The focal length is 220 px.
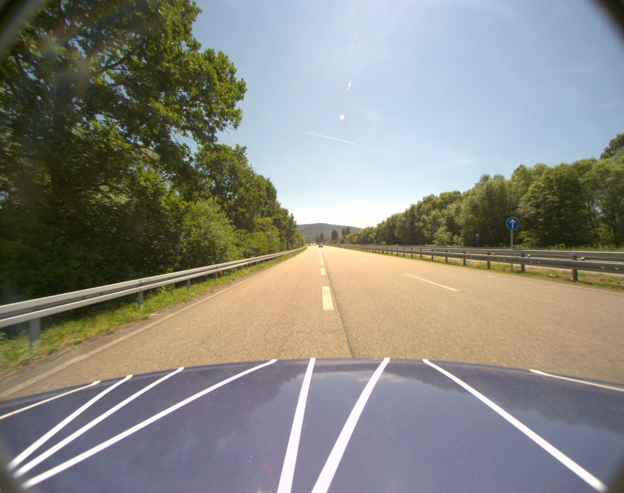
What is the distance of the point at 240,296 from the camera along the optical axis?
729 centimetres

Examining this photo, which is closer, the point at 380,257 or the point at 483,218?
the point at 380,257

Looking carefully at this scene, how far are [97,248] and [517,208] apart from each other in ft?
174

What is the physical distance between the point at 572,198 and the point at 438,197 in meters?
35.5

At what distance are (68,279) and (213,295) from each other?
3480mm

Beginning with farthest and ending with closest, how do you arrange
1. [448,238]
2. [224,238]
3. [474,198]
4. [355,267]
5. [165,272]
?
[448,238], [474,198], [355,267], [224,238], [165,272]

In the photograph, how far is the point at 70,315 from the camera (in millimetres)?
3893

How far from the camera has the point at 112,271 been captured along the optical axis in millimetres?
7192

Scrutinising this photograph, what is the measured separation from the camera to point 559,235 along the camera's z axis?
2787 cm

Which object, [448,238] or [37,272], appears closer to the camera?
[37,272]

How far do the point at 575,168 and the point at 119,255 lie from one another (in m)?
44.4

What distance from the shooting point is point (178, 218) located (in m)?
9.52

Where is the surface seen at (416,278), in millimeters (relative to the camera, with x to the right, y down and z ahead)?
(4580, 1298, 9739)

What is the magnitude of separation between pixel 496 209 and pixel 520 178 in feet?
25.6

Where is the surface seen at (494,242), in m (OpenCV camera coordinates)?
(31.79, -1.23, 38.43)

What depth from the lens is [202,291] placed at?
308 inches

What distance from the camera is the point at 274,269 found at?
15.5m

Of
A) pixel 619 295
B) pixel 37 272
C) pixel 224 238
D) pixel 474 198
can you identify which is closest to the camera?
pixel 37 272

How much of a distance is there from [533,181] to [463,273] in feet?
137

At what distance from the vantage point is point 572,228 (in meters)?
27.2

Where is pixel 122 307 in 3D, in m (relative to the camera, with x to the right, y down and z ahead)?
(-5.76, 1.76, 6.62)

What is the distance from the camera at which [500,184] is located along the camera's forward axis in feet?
123

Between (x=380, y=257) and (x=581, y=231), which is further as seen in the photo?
(x=581, y=231)
